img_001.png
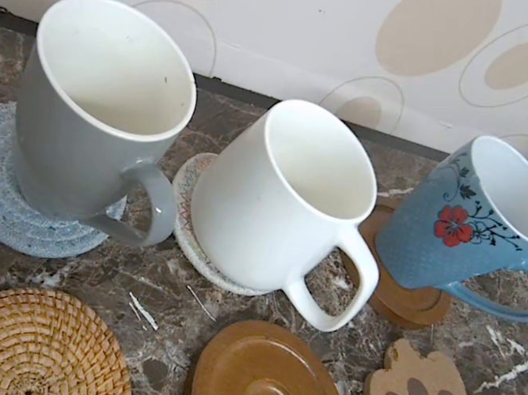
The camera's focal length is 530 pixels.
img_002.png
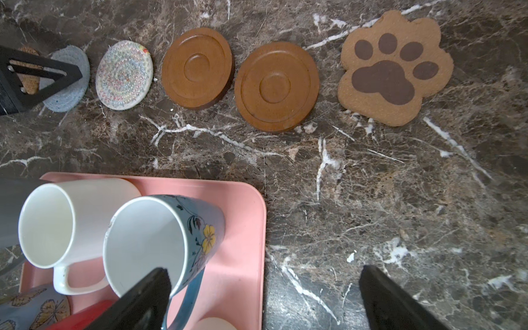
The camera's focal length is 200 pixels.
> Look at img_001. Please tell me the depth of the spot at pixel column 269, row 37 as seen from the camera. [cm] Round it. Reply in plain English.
It's about 48 centimetres away.
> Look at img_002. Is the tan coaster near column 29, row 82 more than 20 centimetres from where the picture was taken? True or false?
True
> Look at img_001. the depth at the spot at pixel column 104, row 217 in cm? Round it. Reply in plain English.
That's 29 centimetres.
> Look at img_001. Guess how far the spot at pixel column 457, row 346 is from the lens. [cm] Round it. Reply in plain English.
It's about 46 centimetres away.
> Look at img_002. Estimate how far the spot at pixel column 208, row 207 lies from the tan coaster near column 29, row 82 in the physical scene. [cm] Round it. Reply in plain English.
Roughly 42 centimetres.
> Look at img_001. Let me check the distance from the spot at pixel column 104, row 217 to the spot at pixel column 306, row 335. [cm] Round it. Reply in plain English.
Around 17 centimetres, point to point.
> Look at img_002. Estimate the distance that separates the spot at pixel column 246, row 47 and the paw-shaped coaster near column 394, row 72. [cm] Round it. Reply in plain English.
My estimate is 19 centimetres.
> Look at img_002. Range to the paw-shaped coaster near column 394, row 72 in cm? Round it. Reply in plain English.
About 23 centimetres.
